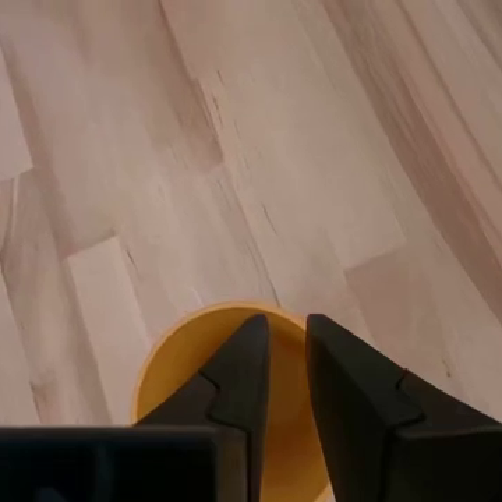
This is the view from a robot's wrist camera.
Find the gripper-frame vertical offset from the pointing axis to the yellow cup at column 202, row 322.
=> 38 mm down
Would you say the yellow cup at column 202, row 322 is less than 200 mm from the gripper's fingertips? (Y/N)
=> Y
